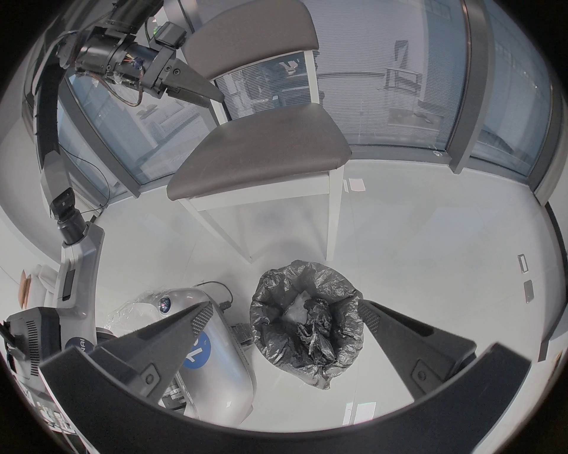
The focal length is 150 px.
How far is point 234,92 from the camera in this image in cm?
67.9

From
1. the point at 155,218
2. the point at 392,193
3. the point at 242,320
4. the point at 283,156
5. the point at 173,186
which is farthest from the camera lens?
the point at 155,218

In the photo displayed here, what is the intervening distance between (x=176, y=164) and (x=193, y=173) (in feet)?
4.165

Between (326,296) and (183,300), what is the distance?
361mm

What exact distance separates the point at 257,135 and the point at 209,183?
0.137m

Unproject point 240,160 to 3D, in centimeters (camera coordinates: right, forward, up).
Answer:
(-7.3, 24.1, 11.2)

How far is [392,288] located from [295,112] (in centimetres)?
63.6

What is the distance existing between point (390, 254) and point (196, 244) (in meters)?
0.913

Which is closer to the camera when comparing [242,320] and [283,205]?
[242,320]

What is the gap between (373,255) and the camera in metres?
0.533

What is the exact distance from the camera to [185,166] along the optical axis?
0.296 meters

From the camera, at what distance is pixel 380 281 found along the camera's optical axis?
0.476 m

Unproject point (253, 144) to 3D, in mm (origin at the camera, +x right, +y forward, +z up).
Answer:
(-55, 260, 151)

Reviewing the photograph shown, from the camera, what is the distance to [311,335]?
0.848 feet

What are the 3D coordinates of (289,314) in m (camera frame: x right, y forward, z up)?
(0.014, 0.350, -0.219)

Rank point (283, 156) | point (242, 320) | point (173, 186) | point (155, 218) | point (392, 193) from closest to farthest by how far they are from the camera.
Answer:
point (283, 156) → point (173, 186) → point (242, 320) → point (392, 193) → point (155, 218)

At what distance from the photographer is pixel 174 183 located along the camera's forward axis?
0.270 metres

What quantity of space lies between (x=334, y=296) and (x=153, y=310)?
484 mm

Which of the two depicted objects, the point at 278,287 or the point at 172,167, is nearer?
the point at 278,287

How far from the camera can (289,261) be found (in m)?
0.603

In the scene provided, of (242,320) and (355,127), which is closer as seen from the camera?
(242,320)

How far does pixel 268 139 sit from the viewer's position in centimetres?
26.2

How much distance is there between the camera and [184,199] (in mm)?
310
